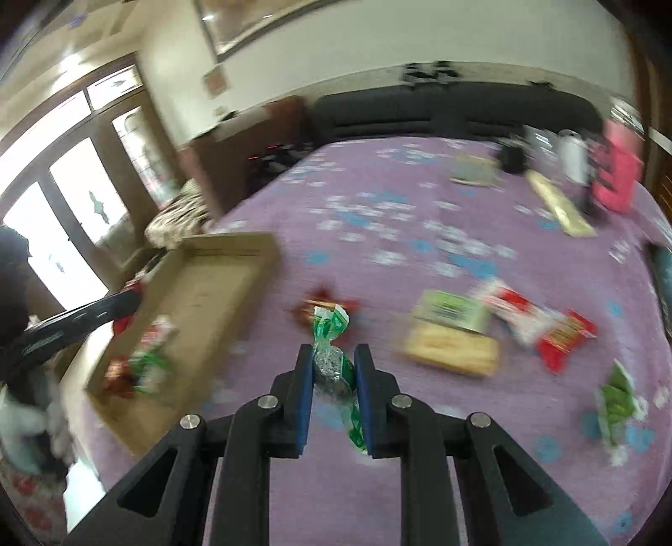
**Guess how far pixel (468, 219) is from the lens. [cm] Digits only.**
29.1

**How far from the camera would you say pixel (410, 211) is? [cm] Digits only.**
33.2

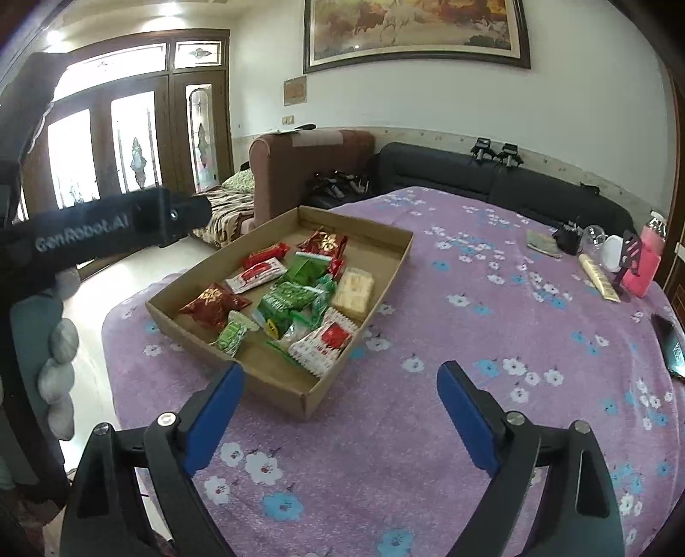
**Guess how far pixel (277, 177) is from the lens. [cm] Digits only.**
129.9

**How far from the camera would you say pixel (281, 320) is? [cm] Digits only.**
22.6

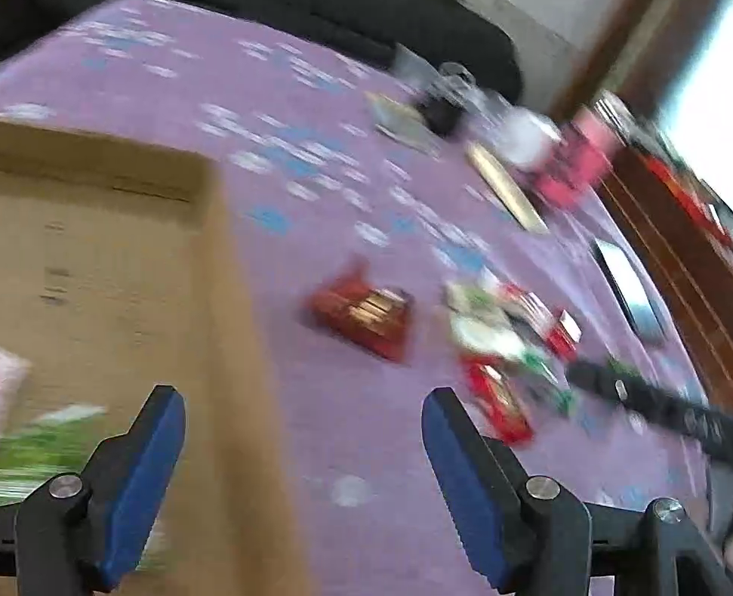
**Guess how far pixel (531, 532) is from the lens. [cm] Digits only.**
6.8

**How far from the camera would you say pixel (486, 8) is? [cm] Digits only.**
155.1

